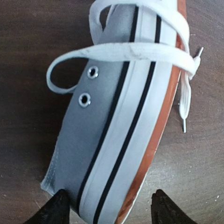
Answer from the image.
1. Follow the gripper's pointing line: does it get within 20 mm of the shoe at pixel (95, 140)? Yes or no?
no
